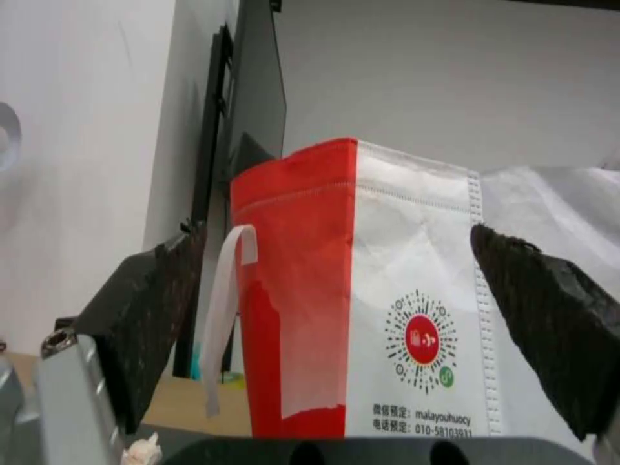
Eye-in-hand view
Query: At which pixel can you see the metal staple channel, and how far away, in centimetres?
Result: I can't see the metal staple channel here.
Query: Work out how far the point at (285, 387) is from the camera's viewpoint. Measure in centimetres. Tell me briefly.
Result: Somewhere near 21.1 centimetres.
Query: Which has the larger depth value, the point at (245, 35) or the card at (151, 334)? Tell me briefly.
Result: I'd need a view that shows the card, and this one doesn't.
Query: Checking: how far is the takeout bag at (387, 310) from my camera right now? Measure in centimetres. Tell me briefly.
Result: 19.8 centimetres.
